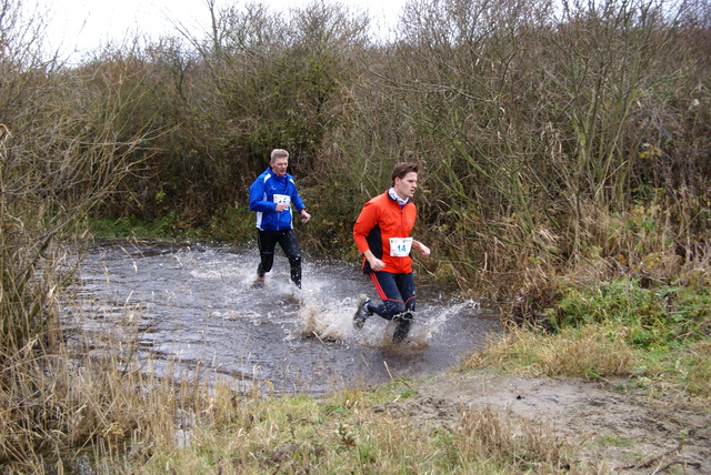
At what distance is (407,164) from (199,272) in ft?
19.8

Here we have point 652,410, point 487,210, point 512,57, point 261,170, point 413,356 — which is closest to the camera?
point 652,410

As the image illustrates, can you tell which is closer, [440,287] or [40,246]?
[40,246]

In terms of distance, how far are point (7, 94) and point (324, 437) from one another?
3.36m

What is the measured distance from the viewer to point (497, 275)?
9477 millimetres

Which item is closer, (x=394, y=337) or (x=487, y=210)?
(x=394, y=337)

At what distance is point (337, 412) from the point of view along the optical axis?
4.97m

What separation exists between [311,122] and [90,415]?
1187 centimetres

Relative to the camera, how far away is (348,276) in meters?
11.8

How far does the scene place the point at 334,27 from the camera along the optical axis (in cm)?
1658

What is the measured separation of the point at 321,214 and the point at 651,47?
23.9 ft

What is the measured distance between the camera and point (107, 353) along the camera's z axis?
5.35 meters

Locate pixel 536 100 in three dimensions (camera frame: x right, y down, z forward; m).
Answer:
(2.63, -2.00, 10.22)

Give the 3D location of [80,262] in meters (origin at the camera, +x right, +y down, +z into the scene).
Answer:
(-2.22, 0.20, 5.66)

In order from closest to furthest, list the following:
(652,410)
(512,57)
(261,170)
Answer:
(652,410) < (512,57) < (261,170)

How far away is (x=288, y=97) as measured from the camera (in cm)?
1623

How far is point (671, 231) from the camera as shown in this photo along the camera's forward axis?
27.3 ft

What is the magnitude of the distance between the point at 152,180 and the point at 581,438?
16.4 m

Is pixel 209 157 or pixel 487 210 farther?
pixel 209 157

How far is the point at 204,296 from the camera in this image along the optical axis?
9.49 meters

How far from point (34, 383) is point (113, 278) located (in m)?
6.00

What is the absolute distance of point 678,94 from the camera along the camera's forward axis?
35.0ft

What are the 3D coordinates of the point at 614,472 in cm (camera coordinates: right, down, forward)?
(133, 121, 359)
